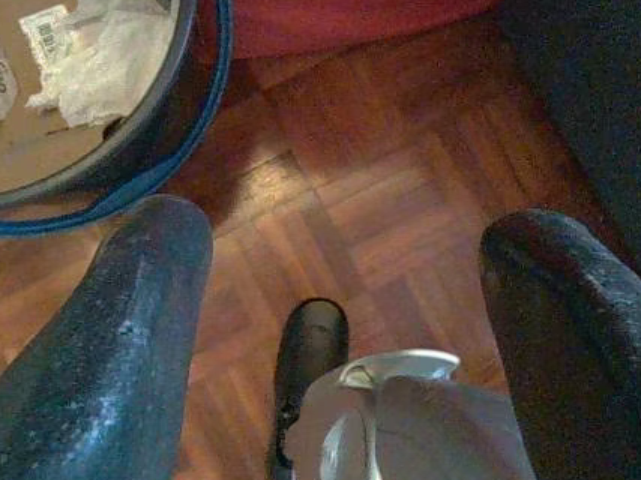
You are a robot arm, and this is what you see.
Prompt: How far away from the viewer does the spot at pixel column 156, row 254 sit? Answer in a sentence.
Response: Relative to the camera, the spot at pixel column 156, row 254 sits at a depth of 0.077 metres.

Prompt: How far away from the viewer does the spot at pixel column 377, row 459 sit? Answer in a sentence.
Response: Relative to the camera, the spot at pixel column 377, row 459 sits at a depth of 0.264 metres.

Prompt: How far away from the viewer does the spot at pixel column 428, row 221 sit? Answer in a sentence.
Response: Relative to the camera, the spot at pixel column 428, row 221 sits at a depth of 0.658 metres.

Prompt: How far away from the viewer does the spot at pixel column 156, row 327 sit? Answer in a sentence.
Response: Relative to the camera, the spot at pixel column 156, row 327 sits at a depth of 0.067 metres.

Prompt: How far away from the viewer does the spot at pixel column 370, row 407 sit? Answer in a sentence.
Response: Relative to the camera, the spot at pixel column 370, row 407 sits at a depth of 0.311 metres.

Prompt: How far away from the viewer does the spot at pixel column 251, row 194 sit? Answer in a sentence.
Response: Relative to the camera, the spot at pixel column 251, row 194 sits at a depth of 0.652 metres.

